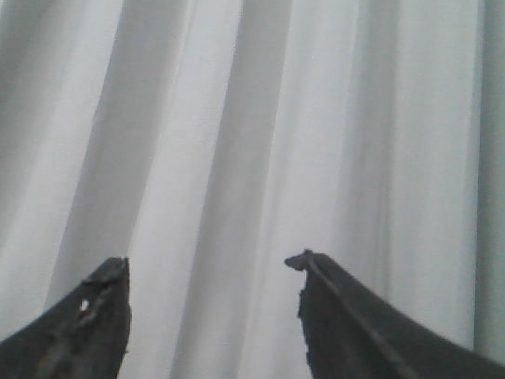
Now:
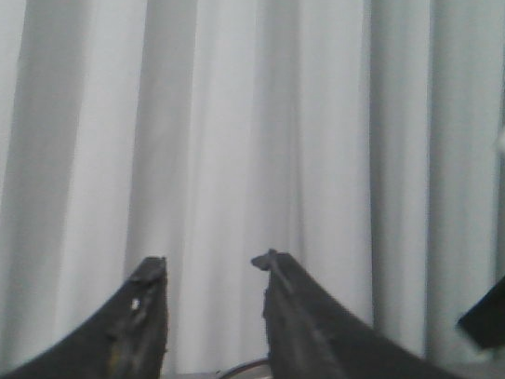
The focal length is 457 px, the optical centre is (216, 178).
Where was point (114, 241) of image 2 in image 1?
[166, 320]
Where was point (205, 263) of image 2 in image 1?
[265, 360]
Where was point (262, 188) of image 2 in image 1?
hidden
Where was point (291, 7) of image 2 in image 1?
[386, 83]
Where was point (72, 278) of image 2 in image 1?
hidden
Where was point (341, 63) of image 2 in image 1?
[442, 147]
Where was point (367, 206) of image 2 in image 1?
[466, 316]
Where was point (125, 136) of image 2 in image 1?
[192, 203]
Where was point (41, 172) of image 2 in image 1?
[100, 233]
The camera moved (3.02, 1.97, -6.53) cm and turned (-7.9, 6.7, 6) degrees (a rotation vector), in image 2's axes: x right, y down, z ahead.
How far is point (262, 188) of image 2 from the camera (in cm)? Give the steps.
Same point in image 1: hidden, so can't triangulate
Depth ≈ 73.1 cm
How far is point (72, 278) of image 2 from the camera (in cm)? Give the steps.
Same point in image 1: hidden, so can't triangulate
Depth ≈ 70.1 cm
